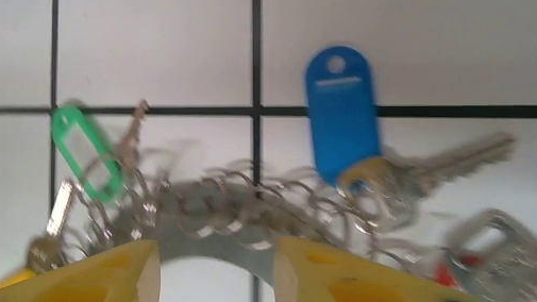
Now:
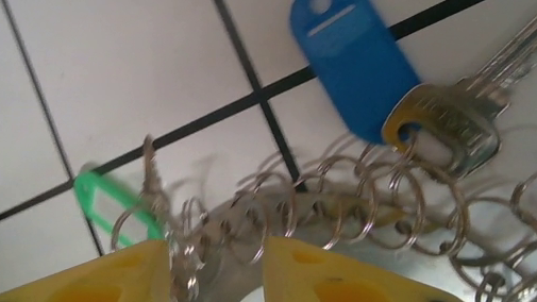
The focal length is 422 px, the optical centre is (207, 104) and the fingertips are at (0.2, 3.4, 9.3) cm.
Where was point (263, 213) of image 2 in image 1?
[220, 202]
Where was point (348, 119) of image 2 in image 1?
[318, 158]
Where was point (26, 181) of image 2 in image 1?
[4, 89]
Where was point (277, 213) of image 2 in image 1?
[230, 206]
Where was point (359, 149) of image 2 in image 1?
[316, 183]
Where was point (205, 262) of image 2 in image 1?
[155, 222]
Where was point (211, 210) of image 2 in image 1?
[174, 182]
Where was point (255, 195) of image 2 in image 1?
[219, 186]
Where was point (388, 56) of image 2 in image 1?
[365, 126]
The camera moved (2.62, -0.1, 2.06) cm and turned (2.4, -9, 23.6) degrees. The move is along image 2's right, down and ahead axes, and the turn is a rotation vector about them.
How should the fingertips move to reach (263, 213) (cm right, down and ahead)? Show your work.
In image 1: (220, 202)
Lens distortion: small
Without the rotation = (220, 202) rotated by (-2.4, 9, -23.6) degrees = (329, 195)
Disparity in x = 329 - 263 = 66 px
Pixels from centre = 329 - 207 = 122 px
Depth = (focal length × move right - pixels from centre × move ahead) / disparity = (422 × 2.62 - 122 × 2.06) / 66 = (1105.64 - 251.32) / 66 = 854.32 / 66 = 12.9 cm
Right of the camera = (x - centre x) × depth / focal length = (263 - 207) × 12.9 / 422 = 1.7 cm
Down from the camera = (y - centre y) × depth / focal length = (213 - 104) × 12.9 / 422 = 3.3 cm
Offset = (right, down, depth) - fingertips = (1.7, 3.3, 12.9) - (0.2, 3.4, 9.3) = (1.5, -0.1, 3.6) cm
Between the fingers? no
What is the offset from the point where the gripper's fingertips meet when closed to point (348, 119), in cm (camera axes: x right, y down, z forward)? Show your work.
In image 1: (318, 158)
Lens distortion: small
Without the rotation = (318, 158) rotated by (-2.4, 9, -23.6) degrees = (409, 113)
Disparity in x = 409 - 348 = 61 px
Pixels from centre = 409 - 207 = 202 px
Depth = (focal length × move right - pixels from centre × move ahead) / disparity = (422 × 2.62 - 202 × 2.06) / 61 = (1105.64 - 416.12) / 61 = 689.52 / 61 = 11.3 cm
Right of the camera = (x - centre x) × depth / focal length = (348 - 207) × 11.3 / 422 = 3.8 cm
Down from the camera = (y - centre y) × depth / focal length = (119 - 104) × 11.3 / 422 = 0.4 cm
Offset = (right, down, depth) - fingertips = (3.8, 0.4, 11.3) - (0.2, 3.4, 9.3) = (3.6, -3.0, 2.0) cm
Between the fingers? no
